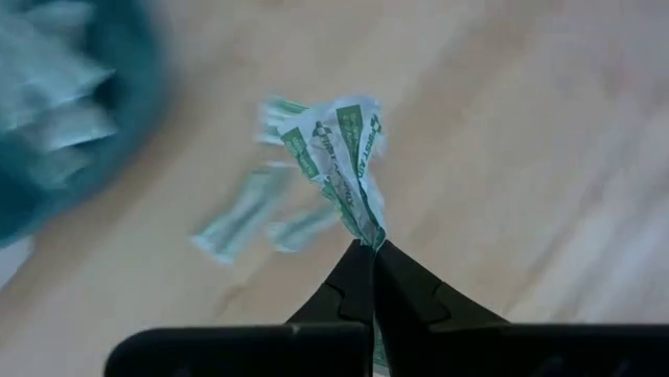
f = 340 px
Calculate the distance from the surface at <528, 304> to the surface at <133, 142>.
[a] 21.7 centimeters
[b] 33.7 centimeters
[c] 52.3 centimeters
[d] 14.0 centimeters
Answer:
b
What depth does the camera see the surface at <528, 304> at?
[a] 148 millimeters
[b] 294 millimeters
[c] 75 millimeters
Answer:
b
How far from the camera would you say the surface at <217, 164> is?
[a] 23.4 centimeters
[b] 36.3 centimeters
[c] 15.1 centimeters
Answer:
a
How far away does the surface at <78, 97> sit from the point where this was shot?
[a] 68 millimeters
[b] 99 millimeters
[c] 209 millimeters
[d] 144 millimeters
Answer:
c
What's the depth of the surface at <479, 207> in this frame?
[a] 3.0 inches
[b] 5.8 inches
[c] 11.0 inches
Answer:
c
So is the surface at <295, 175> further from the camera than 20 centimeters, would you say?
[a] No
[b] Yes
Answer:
b
